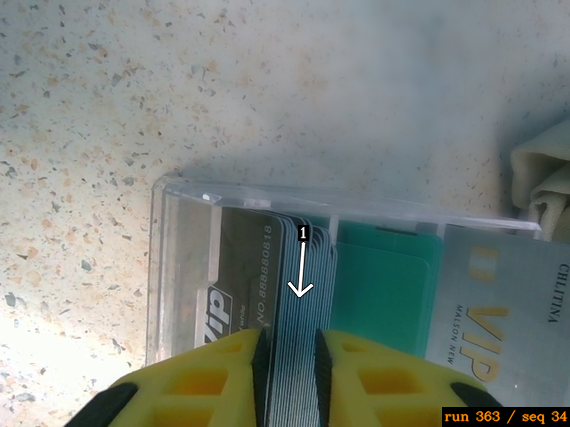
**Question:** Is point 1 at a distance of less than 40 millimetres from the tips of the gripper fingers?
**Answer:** yep

